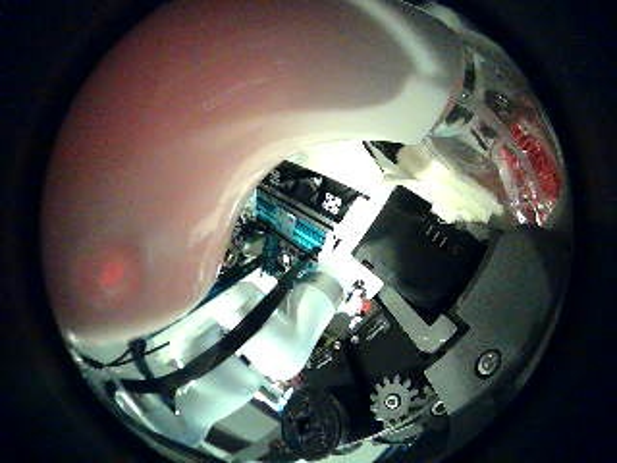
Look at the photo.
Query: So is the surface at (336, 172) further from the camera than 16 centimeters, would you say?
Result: Yes
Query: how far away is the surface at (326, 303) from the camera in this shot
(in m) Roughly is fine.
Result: I'd estimate 0.26 meters.
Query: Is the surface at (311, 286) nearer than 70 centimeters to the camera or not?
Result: Yes
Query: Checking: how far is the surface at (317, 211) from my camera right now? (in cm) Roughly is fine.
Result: 42 centimeters or so.
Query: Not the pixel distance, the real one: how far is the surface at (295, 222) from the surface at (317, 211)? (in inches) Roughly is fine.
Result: I'd say 4 inches.
